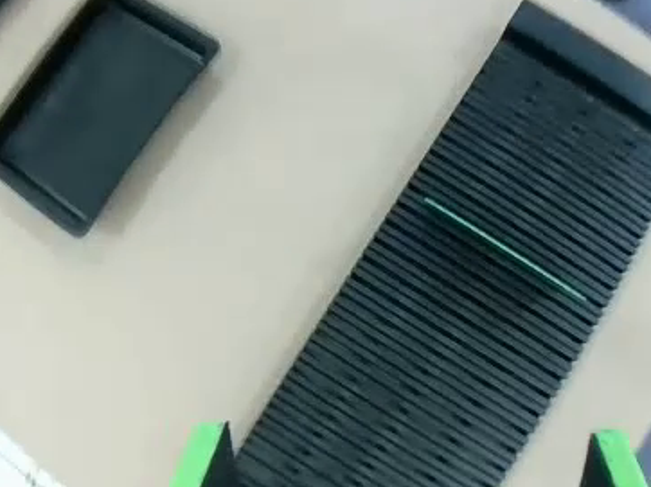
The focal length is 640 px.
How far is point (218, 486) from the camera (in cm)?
12.0
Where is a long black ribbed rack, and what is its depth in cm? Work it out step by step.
Pixel: (409, 403)
Edge pixels: (354, 266), (554, 391)
Size in the image = √((554 - 354)² + (391 - 266)²) = 236 px
Physical size ≈ 17.4 cm
Distance from the camera = focal length × physical size / size in the image = 640 × 17.4 / 236 = 47.2 cm
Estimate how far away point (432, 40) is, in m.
0.51
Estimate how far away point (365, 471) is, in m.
0.45
